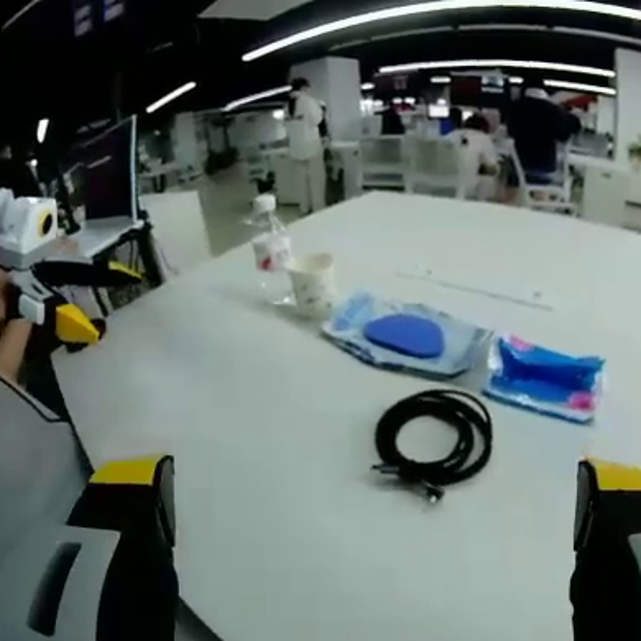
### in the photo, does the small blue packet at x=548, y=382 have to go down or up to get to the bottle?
up

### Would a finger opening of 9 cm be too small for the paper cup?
no

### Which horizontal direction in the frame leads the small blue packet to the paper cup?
left

